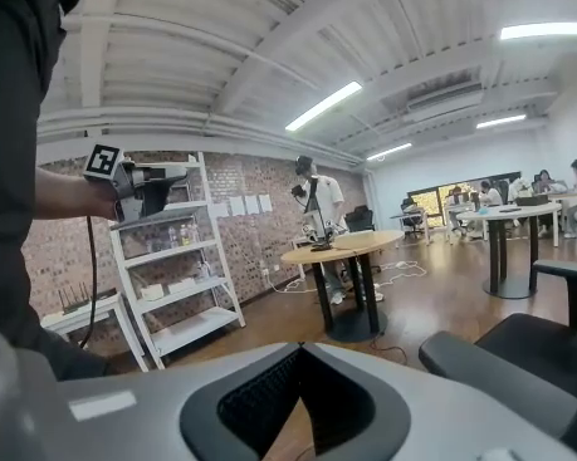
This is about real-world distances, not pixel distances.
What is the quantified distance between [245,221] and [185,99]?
180.8 cm

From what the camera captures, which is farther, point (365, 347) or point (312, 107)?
point (312, 107)

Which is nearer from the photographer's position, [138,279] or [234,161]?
[138,279]

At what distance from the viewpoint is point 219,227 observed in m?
2.430

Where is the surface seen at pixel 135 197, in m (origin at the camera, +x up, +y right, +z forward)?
(0.070, -0.297, 0.321)

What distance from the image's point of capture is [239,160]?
278.6 cm

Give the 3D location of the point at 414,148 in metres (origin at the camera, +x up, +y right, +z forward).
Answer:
(2.080, 2.981, 3.931)

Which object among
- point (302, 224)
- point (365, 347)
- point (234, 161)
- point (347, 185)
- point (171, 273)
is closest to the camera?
point (365, 347)

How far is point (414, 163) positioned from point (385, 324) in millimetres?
4566

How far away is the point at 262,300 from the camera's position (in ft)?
8.161

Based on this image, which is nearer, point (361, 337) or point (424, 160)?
point (361, 337)

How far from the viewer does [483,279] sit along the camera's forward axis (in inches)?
49.69

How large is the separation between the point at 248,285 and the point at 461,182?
516.7 cm

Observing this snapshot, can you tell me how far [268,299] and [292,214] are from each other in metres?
1.531

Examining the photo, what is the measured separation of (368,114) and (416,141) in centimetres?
181.1

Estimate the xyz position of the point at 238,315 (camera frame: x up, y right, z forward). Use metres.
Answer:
(-0.860, -0.529, 1.798)

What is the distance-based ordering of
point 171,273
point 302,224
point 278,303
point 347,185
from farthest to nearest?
point 347,185
point 302,224
point 278,303
point 171,273

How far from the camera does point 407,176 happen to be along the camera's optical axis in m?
4.339

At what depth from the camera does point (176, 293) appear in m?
1.491

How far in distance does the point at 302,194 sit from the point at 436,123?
4.204m

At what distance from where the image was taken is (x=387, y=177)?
4.690 meters

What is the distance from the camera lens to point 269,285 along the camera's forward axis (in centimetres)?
278.5

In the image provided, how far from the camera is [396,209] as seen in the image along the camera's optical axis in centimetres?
463.3
